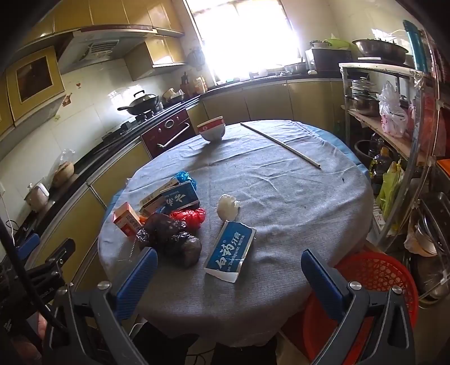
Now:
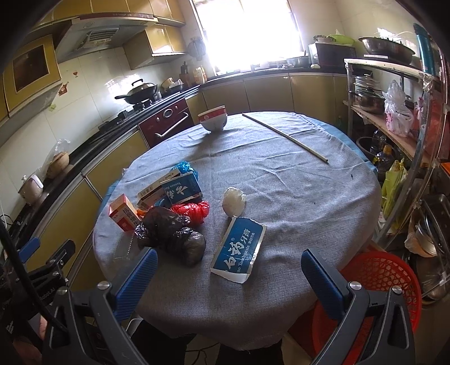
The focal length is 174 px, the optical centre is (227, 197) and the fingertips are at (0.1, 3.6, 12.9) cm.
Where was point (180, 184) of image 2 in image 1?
[179, 193]
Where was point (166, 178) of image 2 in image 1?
[165, 187]
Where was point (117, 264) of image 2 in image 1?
[119, 266]
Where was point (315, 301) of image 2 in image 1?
[306, 301]
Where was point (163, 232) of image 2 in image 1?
[162, 236]
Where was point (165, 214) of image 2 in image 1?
[163, 219]
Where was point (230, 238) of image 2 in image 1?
[222, 240]
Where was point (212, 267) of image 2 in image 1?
[205, 267]
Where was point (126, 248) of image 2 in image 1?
[129, 252]
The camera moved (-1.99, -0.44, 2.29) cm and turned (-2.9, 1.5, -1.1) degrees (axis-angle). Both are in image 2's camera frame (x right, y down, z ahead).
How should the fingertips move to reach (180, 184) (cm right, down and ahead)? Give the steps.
Match in image 1: (179, 193)
Lens distortion: small
With the camera's turn undone = (179, 193) rotated by (2.9, -1.5, 1.1) degrees = (174, 183)
Parallax in x = 174 − 180 = -6 px, too small to triangulate
Estimated depth ≈ 33.6 cm
Right of the camera ≈ -9.3 cm
Down from the camera ≈ -2.6 cm
Offset = (right, down, depth) − fingertips = (-9.3, -2.6, 33.6) − (0.1, 3.6, 12.9) = (-9.4, -6.2, 20.7) cm
Between the fingers? no
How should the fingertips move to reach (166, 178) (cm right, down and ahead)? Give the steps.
Match in image 1: (165, 187)
Lens distortion: small
With the camera's turn undone = (165, 187) rotated by (2.9, -1.5, 1.1) degrees = (160, 177)
Parallax in x = 160 − 166 = -6 px, too small to triangulate
Estimated depth ≈ 33.4 cm
Right of the camera ≈ -12.5 cm
Down from the camera ≈ -3.9 cm
Offset = (right, down, depth) − fingertips = (-12.5, -3.9, 33.4) − (0.1, 3.6, 12.9) = (-12.6, -7.5, 20.5) cm
Between the fingers? no
